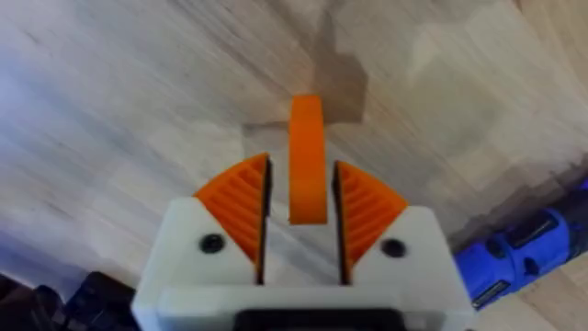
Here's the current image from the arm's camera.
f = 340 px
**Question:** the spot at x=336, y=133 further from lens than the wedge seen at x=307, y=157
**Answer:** yes

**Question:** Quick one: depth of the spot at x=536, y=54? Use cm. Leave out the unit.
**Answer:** 21.9

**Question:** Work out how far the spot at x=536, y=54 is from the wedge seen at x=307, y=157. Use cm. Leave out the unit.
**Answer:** 16.7

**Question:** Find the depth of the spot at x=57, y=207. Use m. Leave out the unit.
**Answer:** 0.284

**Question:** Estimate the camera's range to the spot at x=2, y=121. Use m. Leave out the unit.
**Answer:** 0.249

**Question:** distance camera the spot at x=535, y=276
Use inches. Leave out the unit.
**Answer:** 10.0

